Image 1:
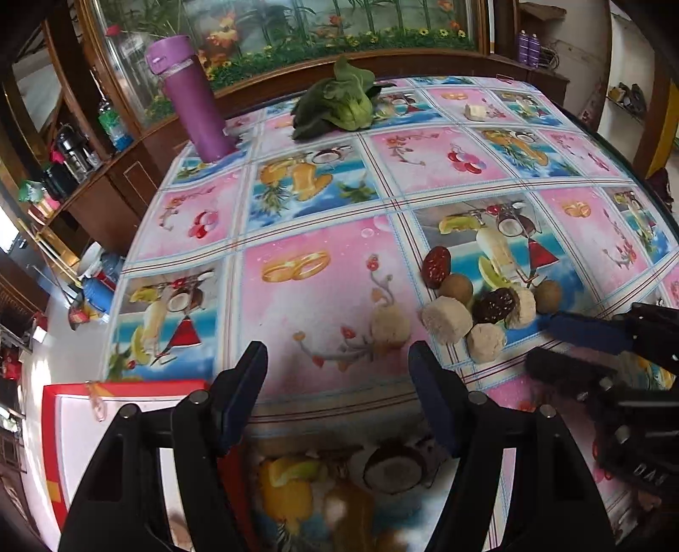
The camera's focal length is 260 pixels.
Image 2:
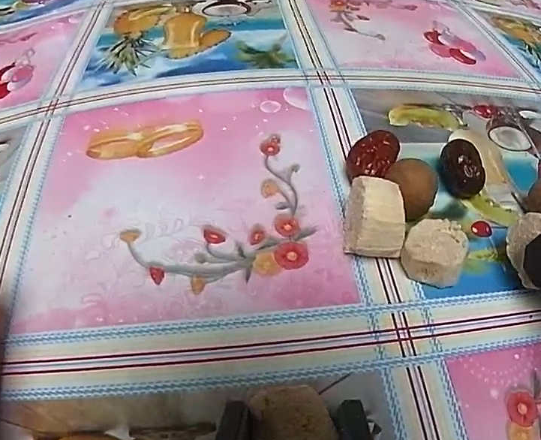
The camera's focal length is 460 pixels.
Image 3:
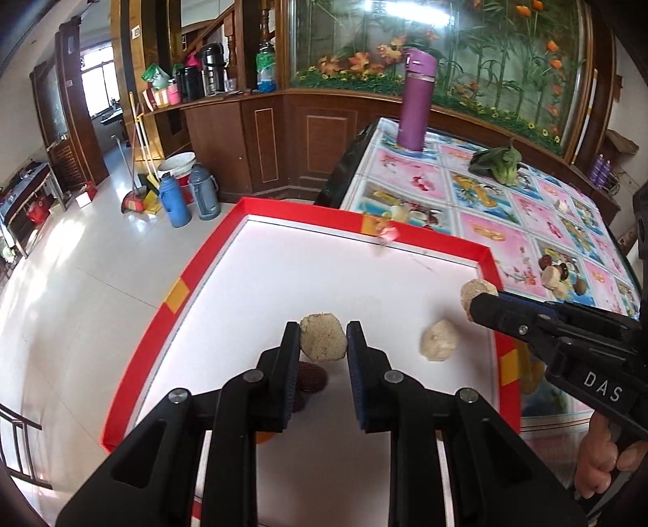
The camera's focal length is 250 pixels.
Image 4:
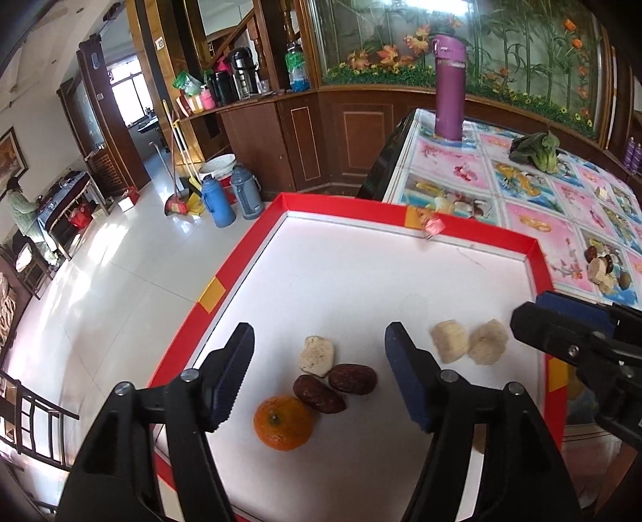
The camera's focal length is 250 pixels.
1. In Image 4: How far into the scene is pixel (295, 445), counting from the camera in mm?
105 mm
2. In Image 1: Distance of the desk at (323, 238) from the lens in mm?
204 mm
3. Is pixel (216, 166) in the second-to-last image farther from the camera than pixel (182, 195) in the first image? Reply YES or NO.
YES
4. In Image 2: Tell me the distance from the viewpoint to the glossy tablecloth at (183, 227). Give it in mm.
169 mm
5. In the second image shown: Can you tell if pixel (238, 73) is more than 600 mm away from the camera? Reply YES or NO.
NO
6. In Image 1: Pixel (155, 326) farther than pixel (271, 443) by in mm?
56 mm
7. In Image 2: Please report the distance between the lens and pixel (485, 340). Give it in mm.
138 mm
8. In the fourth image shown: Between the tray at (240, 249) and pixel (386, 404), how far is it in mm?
160 mm
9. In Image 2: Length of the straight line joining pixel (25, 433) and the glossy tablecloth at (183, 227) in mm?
91 mm
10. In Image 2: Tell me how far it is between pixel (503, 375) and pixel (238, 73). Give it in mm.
192 mm
